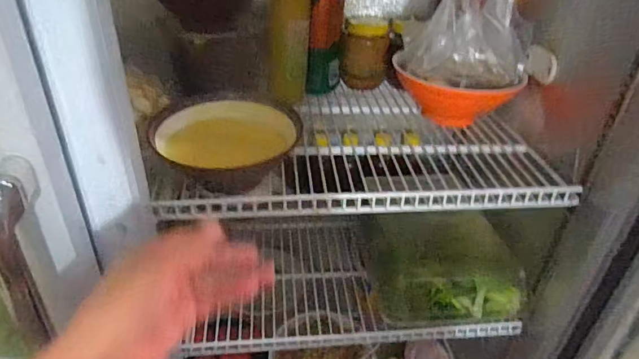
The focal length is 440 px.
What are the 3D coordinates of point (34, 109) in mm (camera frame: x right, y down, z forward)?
(-207, -51, 319)

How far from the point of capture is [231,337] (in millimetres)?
656

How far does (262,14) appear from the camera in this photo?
25.11 inches

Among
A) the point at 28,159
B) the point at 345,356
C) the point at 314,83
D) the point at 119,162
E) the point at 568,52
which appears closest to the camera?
the point at 28,159

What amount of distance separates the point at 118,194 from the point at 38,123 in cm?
9.9

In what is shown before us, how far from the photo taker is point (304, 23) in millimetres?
685

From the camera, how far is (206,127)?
52.0 cm

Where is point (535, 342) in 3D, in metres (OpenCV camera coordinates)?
(0.326, 0.247, 0.664)

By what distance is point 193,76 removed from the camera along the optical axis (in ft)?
2.069

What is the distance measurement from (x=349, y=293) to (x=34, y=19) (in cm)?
58.1

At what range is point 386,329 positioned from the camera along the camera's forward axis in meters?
0.651

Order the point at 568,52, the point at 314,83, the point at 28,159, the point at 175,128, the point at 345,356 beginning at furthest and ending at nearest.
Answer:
the point at 345,356 > the point at 314,83 > the point at 568,52 > the point at 175,128 > the point at 28,159

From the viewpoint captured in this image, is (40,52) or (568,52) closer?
(40,52)

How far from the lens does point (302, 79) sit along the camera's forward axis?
2.338 ft

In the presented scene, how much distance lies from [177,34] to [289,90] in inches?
7.27

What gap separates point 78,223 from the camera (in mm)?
390

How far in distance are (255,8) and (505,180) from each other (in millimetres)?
419

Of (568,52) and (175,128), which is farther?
(568,52)

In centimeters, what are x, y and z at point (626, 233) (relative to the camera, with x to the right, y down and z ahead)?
(34.3, 6.1, 49.0)

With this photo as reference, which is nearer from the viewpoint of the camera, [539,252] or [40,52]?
[40,52]

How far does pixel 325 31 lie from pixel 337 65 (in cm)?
6.5

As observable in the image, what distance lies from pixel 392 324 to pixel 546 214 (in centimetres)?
27.0

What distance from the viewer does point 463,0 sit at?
23.02 inches
